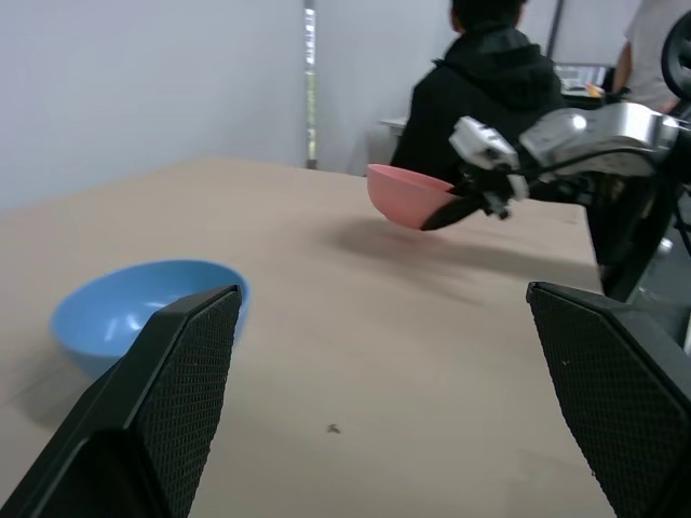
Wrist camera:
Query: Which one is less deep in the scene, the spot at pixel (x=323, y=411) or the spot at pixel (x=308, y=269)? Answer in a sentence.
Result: The spot at pixel (x=323, y=411) is closer.
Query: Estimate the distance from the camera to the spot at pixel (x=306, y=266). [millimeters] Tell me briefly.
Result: Maybe 453 mm.
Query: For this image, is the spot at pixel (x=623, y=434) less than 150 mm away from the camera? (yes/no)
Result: Yes.
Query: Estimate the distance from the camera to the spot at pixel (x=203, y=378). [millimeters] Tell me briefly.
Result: Roughly 78 mm.
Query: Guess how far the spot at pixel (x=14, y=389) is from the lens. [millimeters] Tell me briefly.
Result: Looks like 289 mm.
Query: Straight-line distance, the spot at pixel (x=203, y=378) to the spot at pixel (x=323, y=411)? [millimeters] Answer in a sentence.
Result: I'd say 207 mm.
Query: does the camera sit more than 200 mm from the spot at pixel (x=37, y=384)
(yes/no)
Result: Yes.
